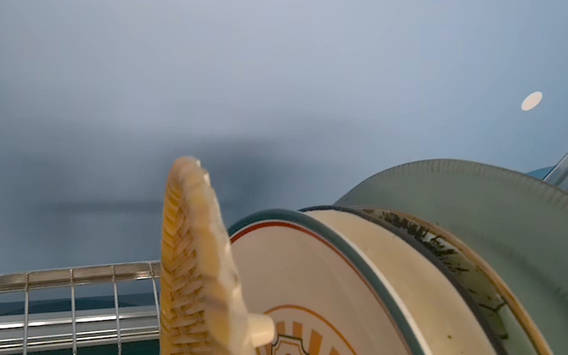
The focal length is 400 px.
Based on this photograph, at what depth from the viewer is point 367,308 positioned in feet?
0.444

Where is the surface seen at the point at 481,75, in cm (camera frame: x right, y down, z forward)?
(20.1, -9.5, 43.3)

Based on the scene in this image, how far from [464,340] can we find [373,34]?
282mm

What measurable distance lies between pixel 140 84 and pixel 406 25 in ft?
0.758

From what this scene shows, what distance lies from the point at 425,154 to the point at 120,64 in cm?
35.3

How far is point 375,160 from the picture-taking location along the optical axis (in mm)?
467

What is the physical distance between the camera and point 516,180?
7.10 inches

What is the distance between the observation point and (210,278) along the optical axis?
83mm

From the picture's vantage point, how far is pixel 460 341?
122mm

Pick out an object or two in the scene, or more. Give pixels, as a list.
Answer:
- orange woven plate (192, 338)

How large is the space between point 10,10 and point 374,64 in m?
0.286

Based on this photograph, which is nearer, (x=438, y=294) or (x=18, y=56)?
(x=438, y=294)

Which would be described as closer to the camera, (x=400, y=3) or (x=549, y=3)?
(x=400, y=3)

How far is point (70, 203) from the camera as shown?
1.213 feet

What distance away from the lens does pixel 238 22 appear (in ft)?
1.014

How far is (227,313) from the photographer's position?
0.077 m

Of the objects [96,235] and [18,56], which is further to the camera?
[96,235]

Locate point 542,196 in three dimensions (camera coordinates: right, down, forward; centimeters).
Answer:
(10.5, 0.8, 17.1)
